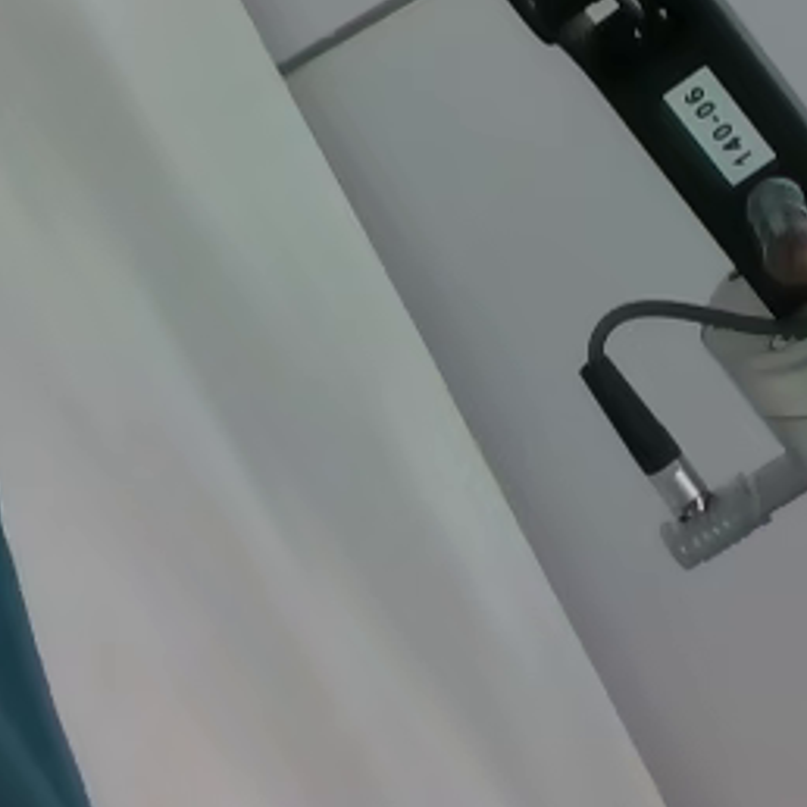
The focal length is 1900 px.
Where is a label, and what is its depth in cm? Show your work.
Pixel: (699, 104)
Edge pixels: (682, 81), (755, 171)
Apparent span = √((755 − 682)² + (171 − 81)²) = 116 px
Actual span ≈ 2.3 cm
Distance = focal length × actual span ÷ apparent span = 1900 × 2.3 ÷ 116 = 37.7 cm
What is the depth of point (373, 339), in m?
0.630
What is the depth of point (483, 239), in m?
0.686
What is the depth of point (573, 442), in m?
0.682
